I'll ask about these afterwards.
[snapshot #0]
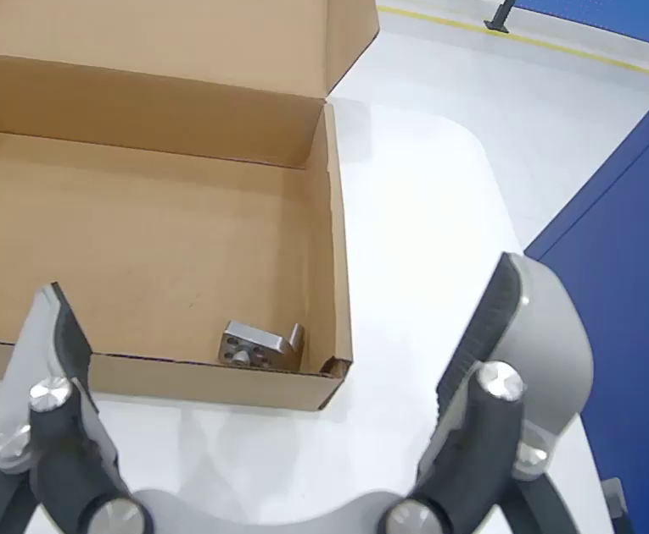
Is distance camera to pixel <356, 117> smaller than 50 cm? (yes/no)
yes
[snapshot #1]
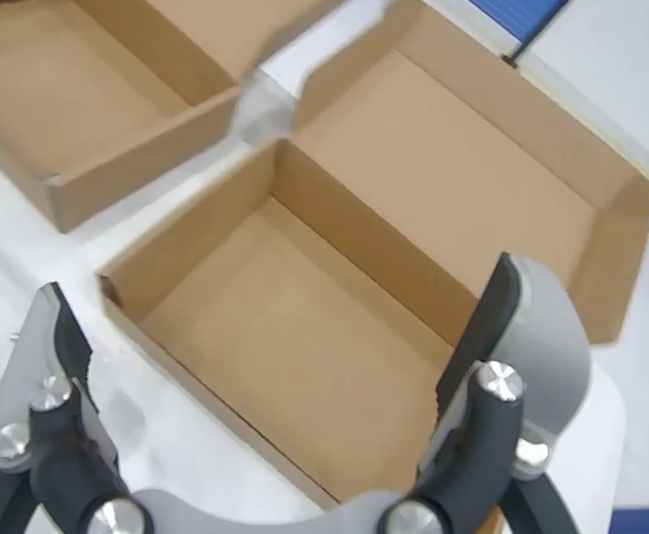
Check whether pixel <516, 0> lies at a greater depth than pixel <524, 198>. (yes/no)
yes
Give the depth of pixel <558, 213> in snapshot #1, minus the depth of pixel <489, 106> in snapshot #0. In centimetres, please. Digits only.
-161.8
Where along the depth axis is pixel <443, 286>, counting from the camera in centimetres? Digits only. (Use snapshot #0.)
31.1
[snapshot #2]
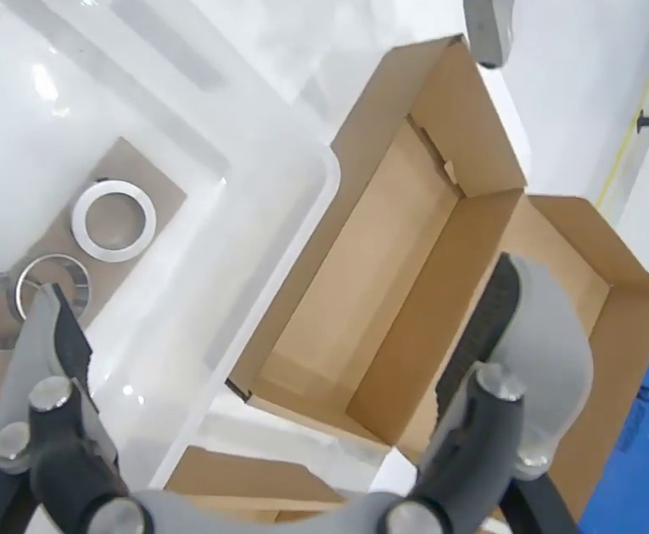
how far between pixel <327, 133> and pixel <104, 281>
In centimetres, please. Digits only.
21.6
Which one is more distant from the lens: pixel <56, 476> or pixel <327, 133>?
pixel <327, 133>
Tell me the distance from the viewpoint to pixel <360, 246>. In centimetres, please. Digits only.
40.9
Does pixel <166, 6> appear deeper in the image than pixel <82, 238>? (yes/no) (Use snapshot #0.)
yes
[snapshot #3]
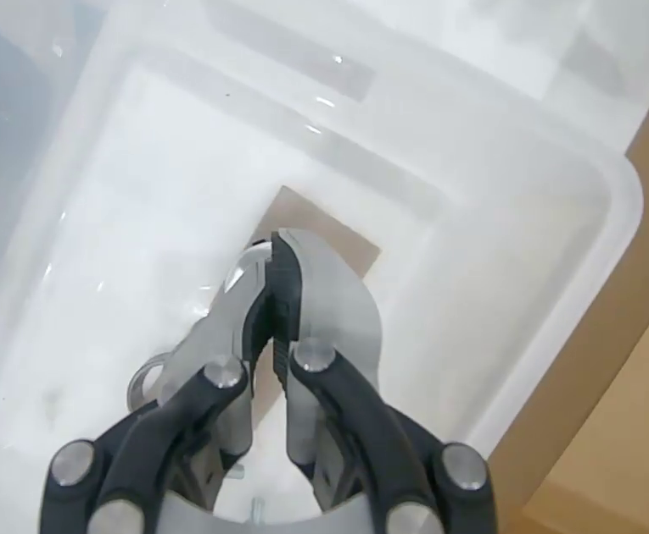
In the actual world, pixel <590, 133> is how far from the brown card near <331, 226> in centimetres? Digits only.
13.5
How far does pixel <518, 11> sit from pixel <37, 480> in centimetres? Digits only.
36.4
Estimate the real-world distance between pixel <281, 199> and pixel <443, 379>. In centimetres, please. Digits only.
13.0
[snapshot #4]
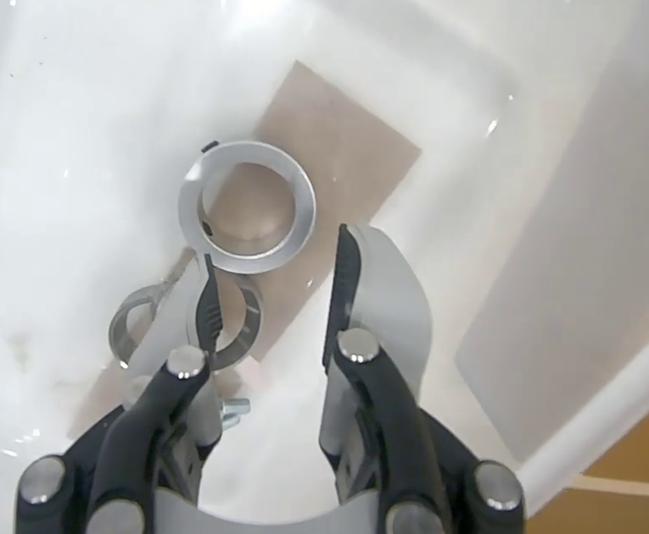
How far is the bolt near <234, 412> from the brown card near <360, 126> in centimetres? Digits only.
15.2
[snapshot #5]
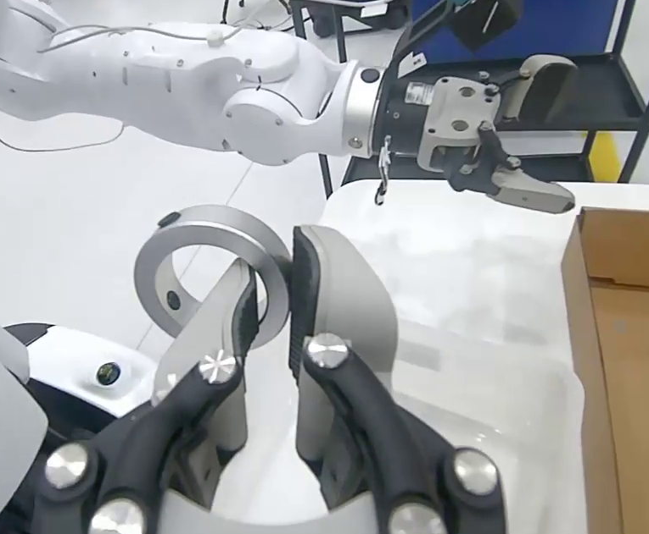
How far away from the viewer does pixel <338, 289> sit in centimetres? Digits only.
10.1
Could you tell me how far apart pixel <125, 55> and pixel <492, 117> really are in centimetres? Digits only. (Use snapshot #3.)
18.2
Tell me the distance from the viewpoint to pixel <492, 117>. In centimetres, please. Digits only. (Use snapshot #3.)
20.9
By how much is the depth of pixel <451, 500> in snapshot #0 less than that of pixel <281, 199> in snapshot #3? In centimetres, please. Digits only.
13.6
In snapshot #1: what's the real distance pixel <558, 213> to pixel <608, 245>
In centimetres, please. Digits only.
5.5
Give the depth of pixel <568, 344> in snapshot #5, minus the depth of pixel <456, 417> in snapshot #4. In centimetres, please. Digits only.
13.6
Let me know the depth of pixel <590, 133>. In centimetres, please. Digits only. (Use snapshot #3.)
21.7
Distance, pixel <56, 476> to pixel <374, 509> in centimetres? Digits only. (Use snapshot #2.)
5.3
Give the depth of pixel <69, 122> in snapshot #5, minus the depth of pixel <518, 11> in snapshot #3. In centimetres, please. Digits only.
211.7
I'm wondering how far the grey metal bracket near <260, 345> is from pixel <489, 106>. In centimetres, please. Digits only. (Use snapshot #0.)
221.7
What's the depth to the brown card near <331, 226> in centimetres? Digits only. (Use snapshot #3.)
21.0
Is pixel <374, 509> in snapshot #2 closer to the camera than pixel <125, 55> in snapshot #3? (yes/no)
yes
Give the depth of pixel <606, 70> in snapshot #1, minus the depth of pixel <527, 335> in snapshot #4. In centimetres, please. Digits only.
223.0
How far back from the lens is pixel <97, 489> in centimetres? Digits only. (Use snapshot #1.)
6.2
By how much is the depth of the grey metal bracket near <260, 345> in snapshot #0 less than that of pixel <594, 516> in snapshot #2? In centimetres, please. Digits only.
213.2
